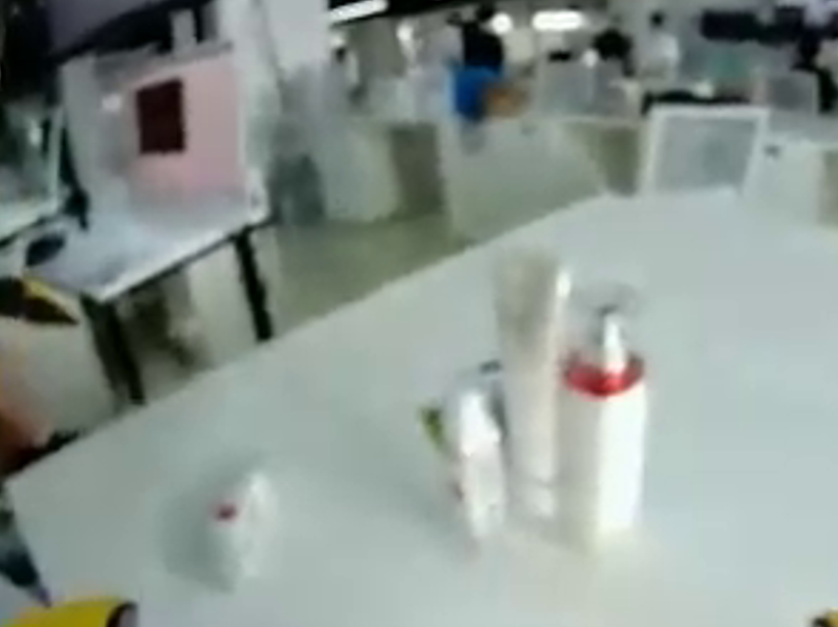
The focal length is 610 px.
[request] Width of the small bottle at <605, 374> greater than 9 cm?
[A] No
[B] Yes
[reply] A
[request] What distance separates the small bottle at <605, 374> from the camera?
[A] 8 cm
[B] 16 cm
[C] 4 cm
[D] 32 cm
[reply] D
